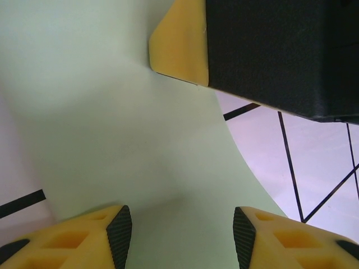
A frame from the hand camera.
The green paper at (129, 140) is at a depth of 10 centimeters.
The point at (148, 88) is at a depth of 10 centimeters.
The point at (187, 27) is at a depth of 7 centimeters.
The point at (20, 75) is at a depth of 8 centimeters.
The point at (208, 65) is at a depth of 7 centimeters.
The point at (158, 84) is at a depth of 10 centimeters.
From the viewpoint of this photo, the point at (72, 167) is 8 centimeters away.
